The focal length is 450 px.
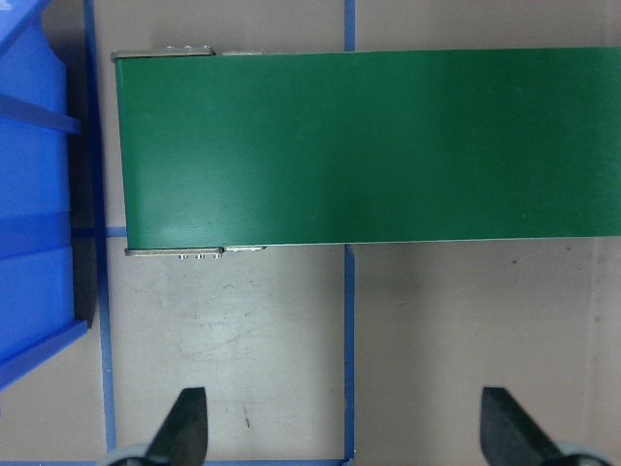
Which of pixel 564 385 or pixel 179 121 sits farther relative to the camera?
pixel 564 385

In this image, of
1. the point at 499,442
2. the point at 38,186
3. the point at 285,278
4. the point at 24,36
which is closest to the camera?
the point at 499,442

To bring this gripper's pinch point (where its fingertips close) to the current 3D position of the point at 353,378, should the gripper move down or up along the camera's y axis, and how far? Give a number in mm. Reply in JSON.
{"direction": "down", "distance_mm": 85}

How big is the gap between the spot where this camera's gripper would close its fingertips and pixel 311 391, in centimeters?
30.5

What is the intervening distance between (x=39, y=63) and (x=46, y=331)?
0.22 meters

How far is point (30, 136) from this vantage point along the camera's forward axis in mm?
356

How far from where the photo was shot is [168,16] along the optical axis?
1.358 ft

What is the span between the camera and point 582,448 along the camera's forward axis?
45.6 centimetres

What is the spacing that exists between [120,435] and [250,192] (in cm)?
29.1

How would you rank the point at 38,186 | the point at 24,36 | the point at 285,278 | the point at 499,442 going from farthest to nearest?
the point at 285,278 > the point at 38,186 > the point at 24,36 > the point at 499,442

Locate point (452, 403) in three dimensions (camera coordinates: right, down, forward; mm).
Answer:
(140, 169, 451)

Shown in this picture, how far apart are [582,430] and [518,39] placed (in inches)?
15.40

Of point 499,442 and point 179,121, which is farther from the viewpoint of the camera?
point 179,121

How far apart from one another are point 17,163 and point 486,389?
35.8 cm

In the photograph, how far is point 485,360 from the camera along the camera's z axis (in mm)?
447

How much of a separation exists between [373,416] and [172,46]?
0.41 metres

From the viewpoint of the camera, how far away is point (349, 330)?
443 millimetres

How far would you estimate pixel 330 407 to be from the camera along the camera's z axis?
17.74 inches

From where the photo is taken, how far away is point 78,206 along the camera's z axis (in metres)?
0.43

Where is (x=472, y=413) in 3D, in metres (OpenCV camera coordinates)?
(0.160, 0.179, 0.452)

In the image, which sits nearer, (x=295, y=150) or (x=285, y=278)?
(x=295, y=150)

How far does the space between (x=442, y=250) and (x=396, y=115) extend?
14.9 centimetres

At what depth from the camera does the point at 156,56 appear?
34.9cm

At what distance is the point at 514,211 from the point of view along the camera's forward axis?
0.36 m

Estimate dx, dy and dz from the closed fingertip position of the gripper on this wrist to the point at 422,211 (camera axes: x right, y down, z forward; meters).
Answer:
(0.075, -0.076, 0.201)

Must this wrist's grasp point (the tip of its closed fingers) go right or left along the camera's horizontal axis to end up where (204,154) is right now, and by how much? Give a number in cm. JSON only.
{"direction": "left", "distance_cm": 9.9}

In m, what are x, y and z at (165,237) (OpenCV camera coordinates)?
(-0.119, 0.002, 0.362)
